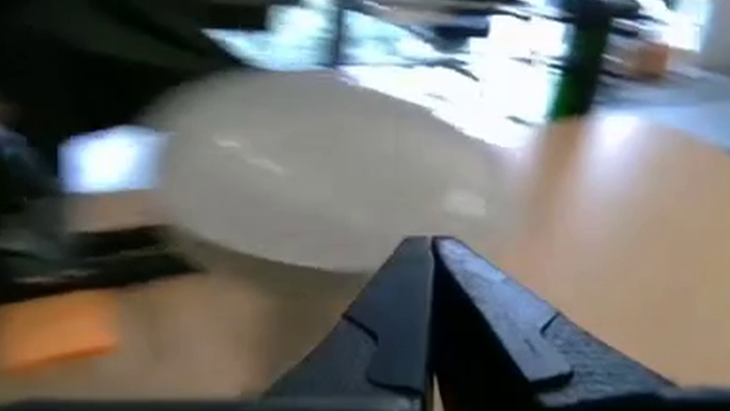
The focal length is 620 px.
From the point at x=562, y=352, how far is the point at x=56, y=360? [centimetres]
Estimated: 51.2 cm.
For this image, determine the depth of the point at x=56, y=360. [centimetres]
It's roughly 49.4 cm from the lens.
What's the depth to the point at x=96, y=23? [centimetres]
It's about 20.3 cm away.
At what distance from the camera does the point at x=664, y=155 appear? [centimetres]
The point at x=664, y=155 sits about 109.5 cm away.
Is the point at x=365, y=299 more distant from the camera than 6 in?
no
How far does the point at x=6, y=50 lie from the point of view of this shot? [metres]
It's 0.191 m away.
